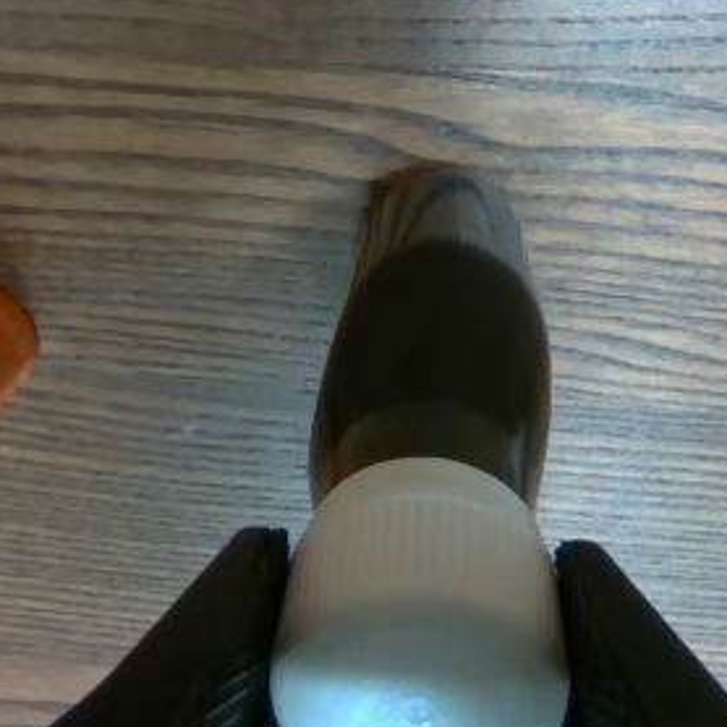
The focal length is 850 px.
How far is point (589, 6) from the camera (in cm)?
16.2
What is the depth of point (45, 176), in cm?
17.7
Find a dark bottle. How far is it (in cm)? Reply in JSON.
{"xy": [438, 375], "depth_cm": 10.9}
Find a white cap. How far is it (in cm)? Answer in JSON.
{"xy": [419, 636], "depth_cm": 7.5}
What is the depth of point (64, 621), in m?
0.221
